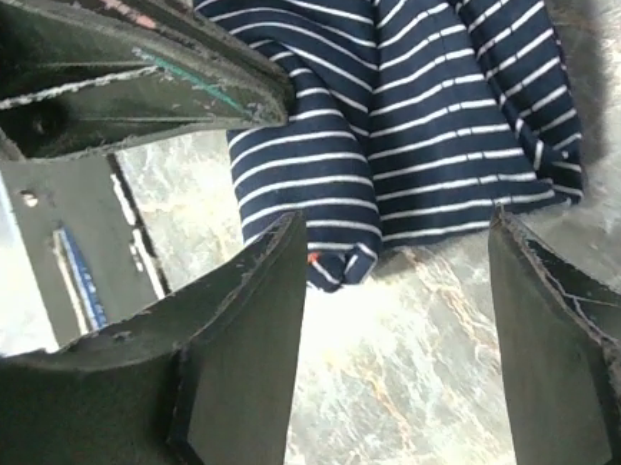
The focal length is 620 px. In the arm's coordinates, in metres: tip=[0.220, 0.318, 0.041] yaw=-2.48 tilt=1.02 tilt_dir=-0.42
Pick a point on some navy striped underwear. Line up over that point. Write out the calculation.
Navy striped underwear: pixel (401, 25)
Where the gripper would land: (456, 213)
Offset right in the image ≈ -0.015 m
Offset up in the image ≈ 0.052 m
Image right, in the arm's axes = (cos(yaw), sin(yaw)) = (cos(-2.48), sin(-2.48)) = (-0.789, -0.614)
Image up, in the arm's axes = (-sin(yaw), cos(yaw)) = (0.614, -0.789)
Move = offset right * image right + offset up * image up = -0.015 * (-0.789, -0.614) + 0.052 * (0.614, -0.789) = (0.044, -0.032) m
New position = tip + move = (0.220, 0.318) + (0.044, -0.032) = (0.264, 0.286) m
Length of the move = sqrt(0.044^2 + (-0.032)^2) = 0.054 m
Lined up before moving (within 0.02 m)? 0.054 >= 0.02, so no
